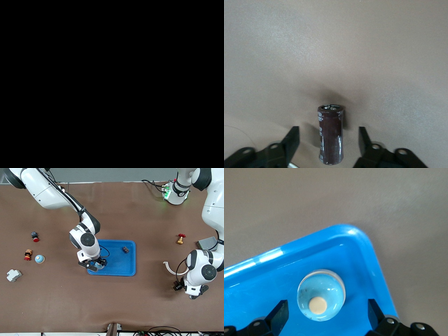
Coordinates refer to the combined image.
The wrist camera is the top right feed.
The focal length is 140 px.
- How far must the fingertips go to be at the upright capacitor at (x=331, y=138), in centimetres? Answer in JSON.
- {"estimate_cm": 2.1}
